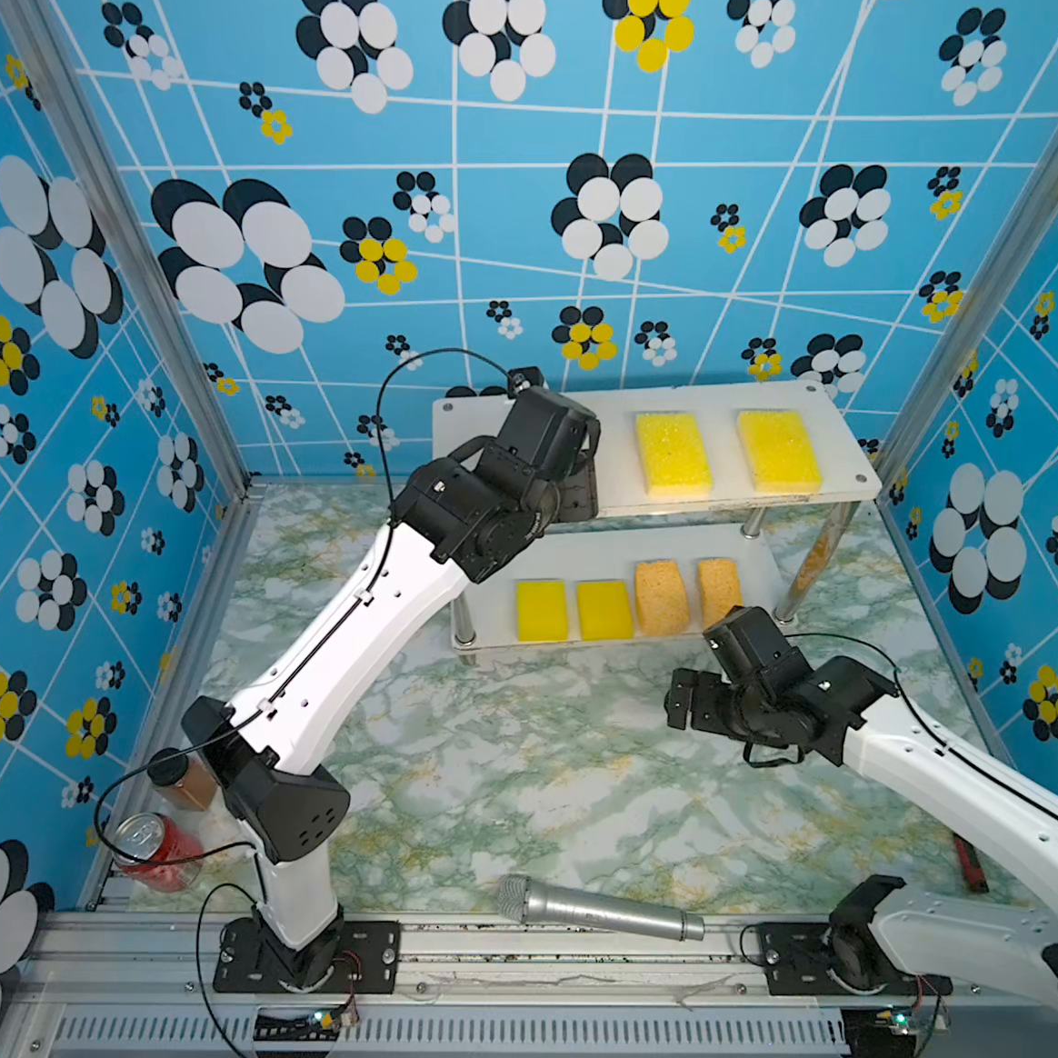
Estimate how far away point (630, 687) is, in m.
0.970
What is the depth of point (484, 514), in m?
0.463
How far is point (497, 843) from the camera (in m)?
0.837
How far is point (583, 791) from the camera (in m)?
0.880
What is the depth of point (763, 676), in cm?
61.7
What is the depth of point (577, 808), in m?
0.863
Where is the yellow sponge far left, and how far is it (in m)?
(540, 605), 0.972 m
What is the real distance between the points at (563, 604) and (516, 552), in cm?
47.1
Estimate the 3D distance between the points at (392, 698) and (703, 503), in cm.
52.1
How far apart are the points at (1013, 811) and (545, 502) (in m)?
0.397
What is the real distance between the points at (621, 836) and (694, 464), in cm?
47.3
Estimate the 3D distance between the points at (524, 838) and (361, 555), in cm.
53.1
